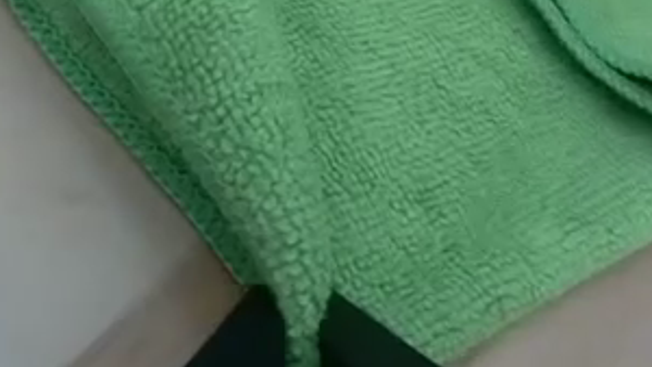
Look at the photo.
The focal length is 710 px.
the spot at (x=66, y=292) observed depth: 10 cm
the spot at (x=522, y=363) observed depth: 13 cm
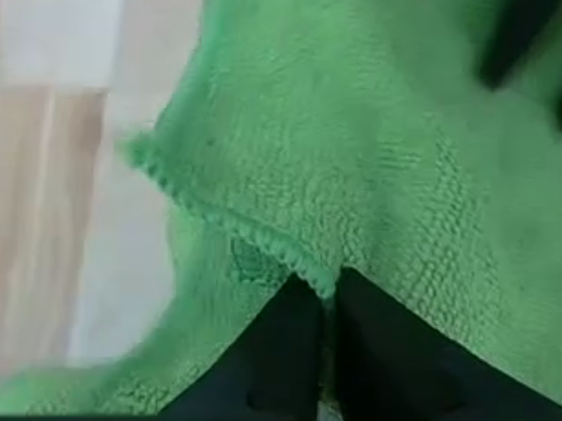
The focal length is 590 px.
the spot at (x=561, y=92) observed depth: 14 cm
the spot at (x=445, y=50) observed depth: 15 cm
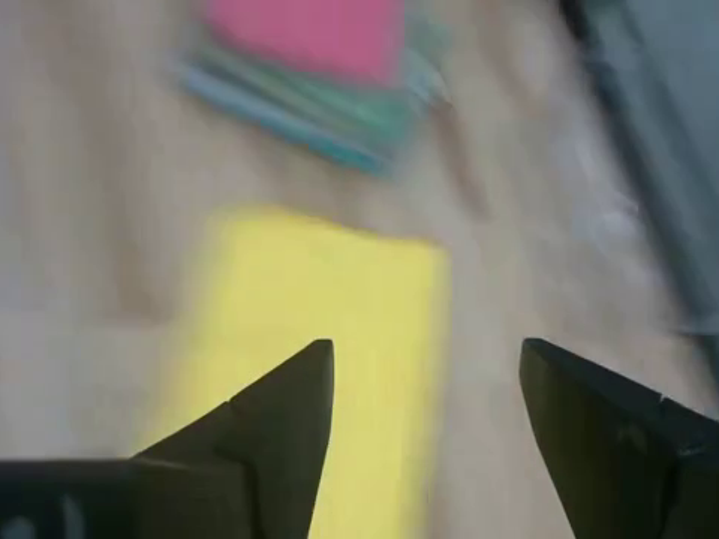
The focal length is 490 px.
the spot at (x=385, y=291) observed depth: 41 cm
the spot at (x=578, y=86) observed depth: 55 cm
